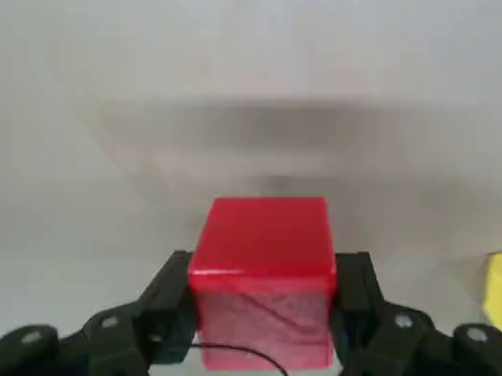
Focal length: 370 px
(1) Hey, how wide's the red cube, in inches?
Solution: 1.8
